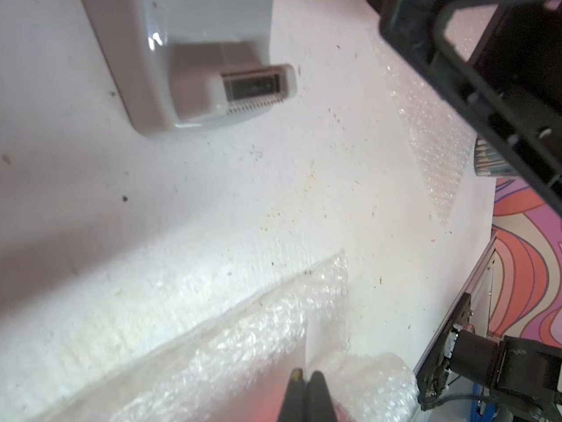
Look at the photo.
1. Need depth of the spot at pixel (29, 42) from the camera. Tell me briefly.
Depth: 9 cm.
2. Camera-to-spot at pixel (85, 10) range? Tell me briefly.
Approximately 10 cm.
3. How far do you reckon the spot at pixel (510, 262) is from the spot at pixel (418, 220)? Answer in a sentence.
It's about 48 cm.
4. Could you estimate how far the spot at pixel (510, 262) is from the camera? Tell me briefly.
61 cm or so.
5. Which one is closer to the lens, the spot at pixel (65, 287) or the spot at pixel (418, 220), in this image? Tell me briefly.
Should be the spot at pixel (65, 287).
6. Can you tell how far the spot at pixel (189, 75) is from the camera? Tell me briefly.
Maybe 9 cm.
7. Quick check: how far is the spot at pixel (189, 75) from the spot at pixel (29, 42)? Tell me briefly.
Looks like 4 cm.
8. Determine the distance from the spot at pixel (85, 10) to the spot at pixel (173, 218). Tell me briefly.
Around 7 cm.
